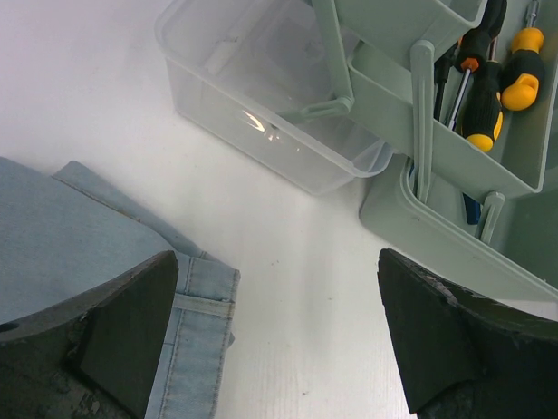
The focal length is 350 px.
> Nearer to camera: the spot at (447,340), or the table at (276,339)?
the spot at (447,340)
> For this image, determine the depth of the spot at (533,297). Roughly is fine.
0.33 metres
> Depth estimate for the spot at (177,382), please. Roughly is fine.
0.26 metres
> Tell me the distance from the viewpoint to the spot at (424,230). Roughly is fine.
0.32 metres
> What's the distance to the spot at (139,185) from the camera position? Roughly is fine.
0.34 metres
